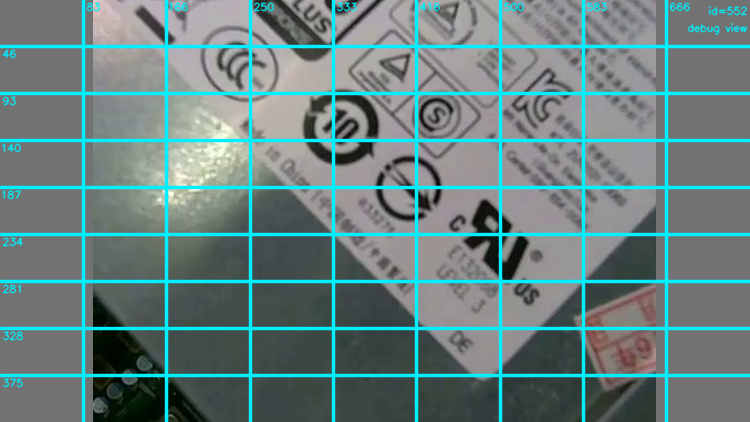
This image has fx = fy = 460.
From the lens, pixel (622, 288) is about 0.041 m away.
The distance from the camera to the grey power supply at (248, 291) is 0.042 m.
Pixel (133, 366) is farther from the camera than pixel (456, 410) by 0.140 m.
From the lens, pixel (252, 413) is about 0.041 m away.
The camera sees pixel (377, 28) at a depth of 0.042 m.
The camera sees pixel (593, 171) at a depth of 0.041 m.
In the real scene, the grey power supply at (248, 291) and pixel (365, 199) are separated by 0.013 m, point to point.
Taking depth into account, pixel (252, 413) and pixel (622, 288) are 0.035 m apart.
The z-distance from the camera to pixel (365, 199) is 0.042 m.
